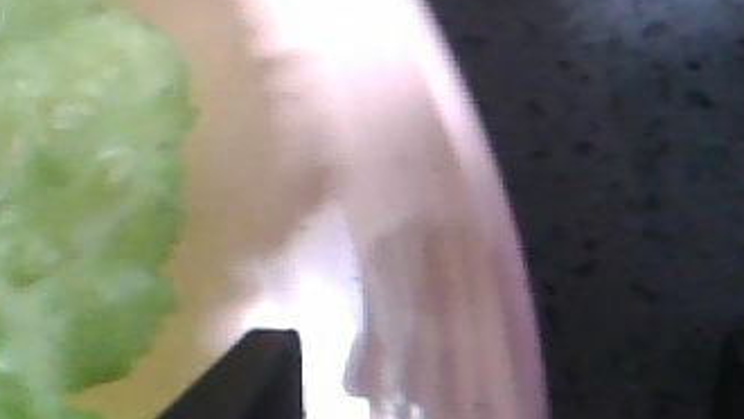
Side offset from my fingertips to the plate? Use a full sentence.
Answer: The off-center distance of the plate from the gripper centerline is 20 mm left.
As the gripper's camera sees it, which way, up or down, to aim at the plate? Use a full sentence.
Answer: Aiming the end effector at the plate requires, in the camera image, a move up.
